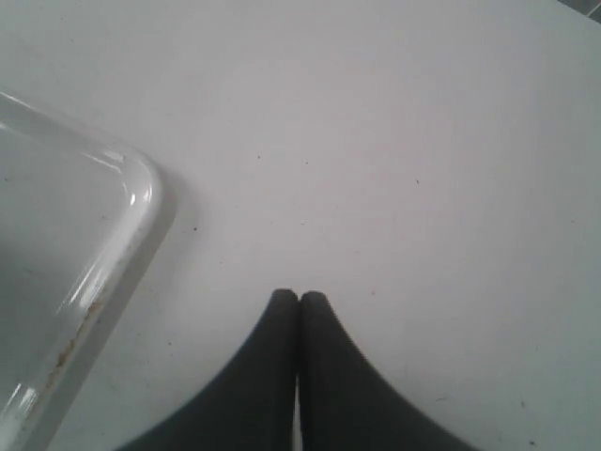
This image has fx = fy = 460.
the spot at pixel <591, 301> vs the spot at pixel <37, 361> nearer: spot at pixel <37, 361>
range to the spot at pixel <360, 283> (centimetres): 25.8
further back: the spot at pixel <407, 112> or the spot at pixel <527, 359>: spot at pixel <407, 112>
